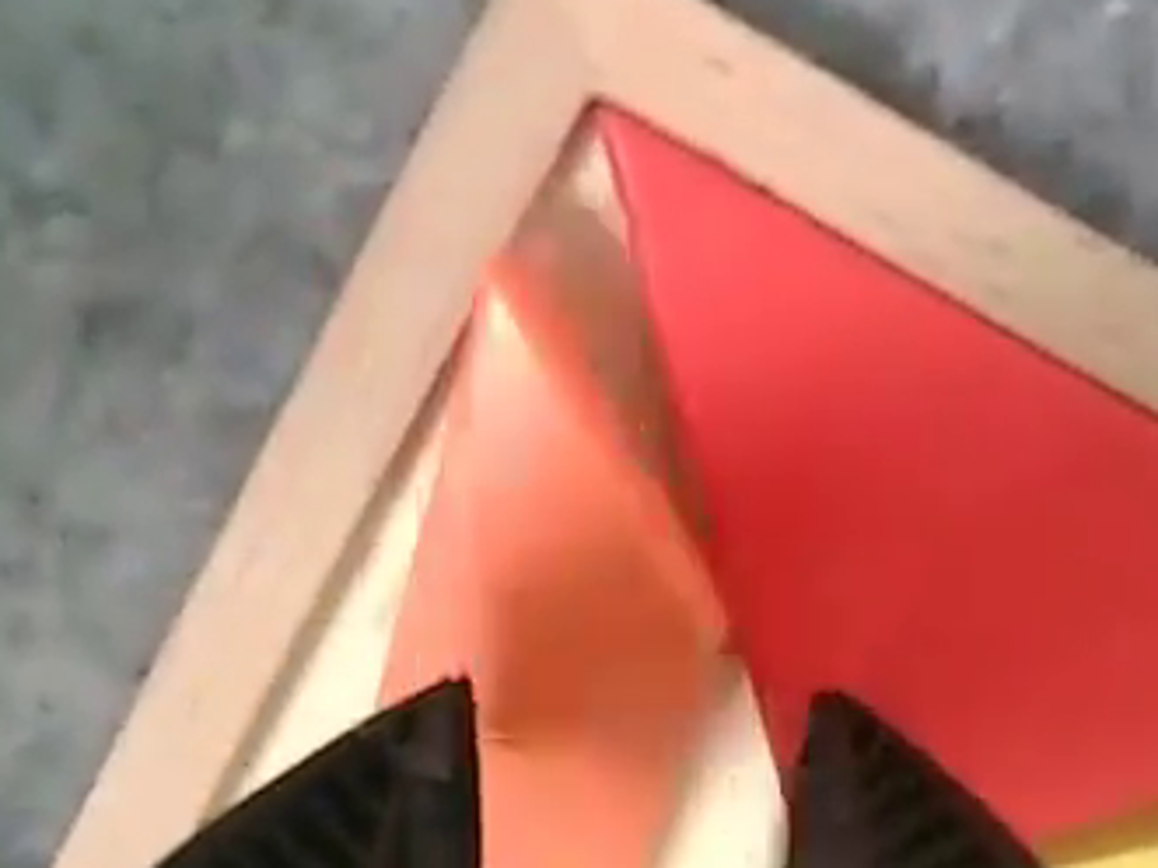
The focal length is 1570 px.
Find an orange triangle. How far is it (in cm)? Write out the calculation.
Pixel: (558, 589)
Edge pixels: (393, 634), (706, 709)
Size in the image = √((706 - 393)² + (709 - 634)²) = 322 px
Real size ≈ 2.8 cm
Distance = focal length × real size / size in the image = 1570 × 2.8 / 322 = 13.7 cm
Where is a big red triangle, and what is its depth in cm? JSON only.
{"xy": [1117, 628], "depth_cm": 12.8}
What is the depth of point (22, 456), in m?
0.14
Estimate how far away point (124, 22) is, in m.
0.12
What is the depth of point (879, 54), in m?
0.12
